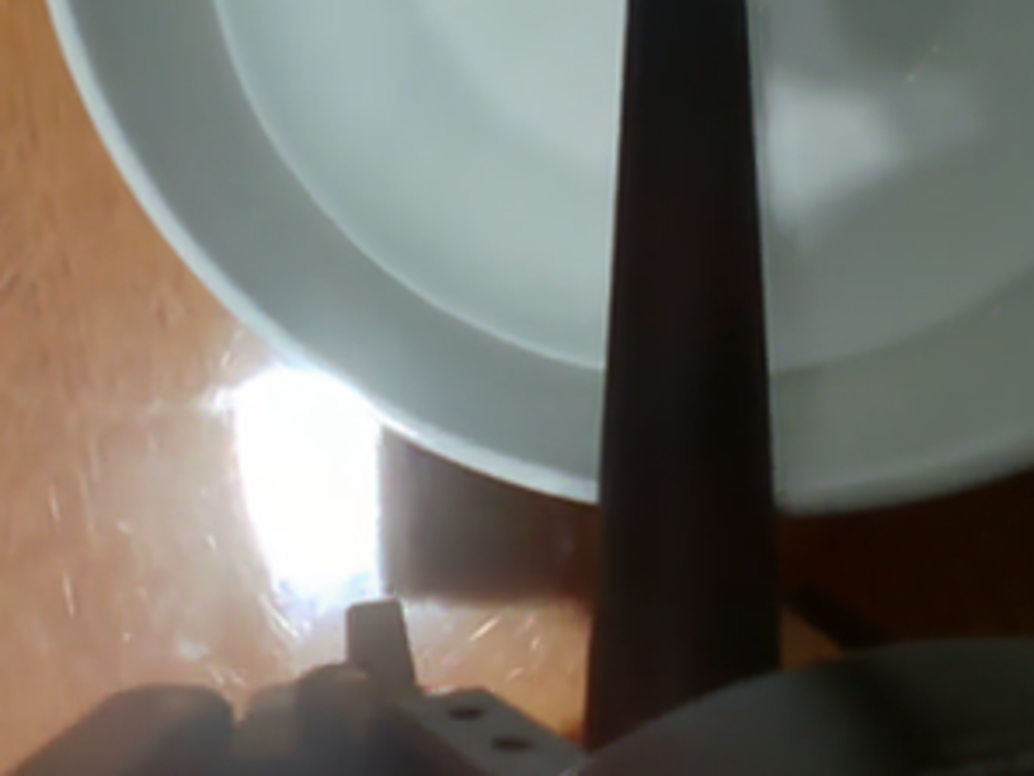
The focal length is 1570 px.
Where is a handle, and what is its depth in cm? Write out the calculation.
Position in the image: (687, 468)
Edge pixels: (614, 296), (764, 302)
Apparent span = sqrt((764 - 614)**2 + (302 - 296)**2) = 150 px
True span ~ 1.8 cm
Distance from the camera = focal length * true span / apparent span = 1570 * 1.8 / 150 = 18.8 cm
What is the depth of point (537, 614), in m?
0.273
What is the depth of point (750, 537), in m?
0.173
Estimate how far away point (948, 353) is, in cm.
20.8
